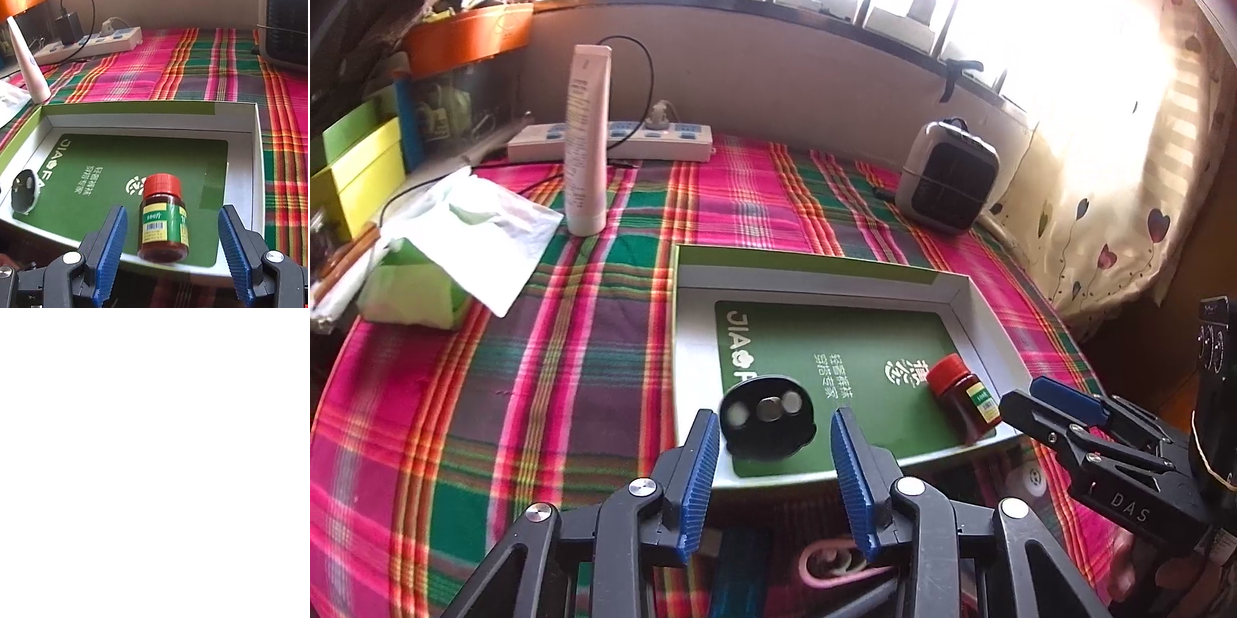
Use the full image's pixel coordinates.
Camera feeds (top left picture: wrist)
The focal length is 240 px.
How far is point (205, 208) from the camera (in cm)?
17.5
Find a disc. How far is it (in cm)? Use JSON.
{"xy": [25, 191], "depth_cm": 18.1}
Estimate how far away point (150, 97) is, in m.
0.292
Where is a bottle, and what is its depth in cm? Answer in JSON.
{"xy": [164, 221], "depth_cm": 13.8}
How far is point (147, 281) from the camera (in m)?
0.143
